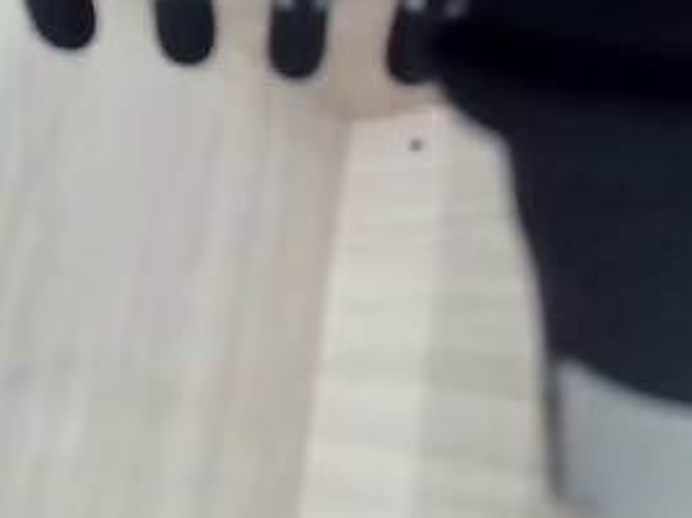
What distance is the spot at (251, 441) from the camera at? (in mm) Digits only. 614
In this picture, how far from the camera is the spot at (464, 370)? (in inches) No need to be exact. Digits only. 24
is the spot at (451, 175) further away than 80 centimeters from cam No.
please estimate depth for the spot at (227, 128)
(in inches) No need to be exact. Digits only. 23
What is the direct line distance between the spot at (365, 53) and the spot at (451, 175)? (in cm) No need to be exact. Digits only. 13
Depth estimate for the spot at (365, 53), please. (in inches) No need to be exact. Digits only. 23
